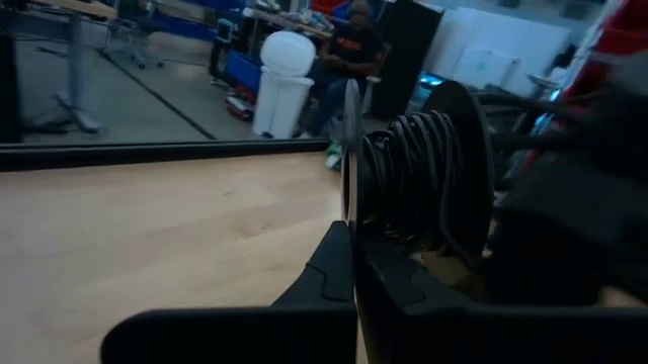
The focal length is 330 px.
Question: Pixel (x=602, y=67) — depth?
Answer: 1380 millimeters.

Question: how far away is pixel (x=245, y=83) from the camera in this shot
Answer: The depth is 3286 millimeters.

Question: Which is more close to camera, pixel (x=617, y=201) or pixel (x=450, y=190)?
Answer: I'd say pixel (x=450, y=190).

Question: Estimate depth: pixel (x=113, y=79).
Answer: 3172 millimeters or so.

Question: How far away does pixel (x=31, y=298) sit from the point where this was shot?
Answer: Looks like 197 millimeters.

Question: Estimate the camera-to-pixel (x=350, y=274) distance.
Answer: 71 millimeters from the camera.

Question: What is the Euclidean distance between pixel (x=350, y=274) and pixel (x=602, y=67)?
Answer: Close to 1832 millimeters.

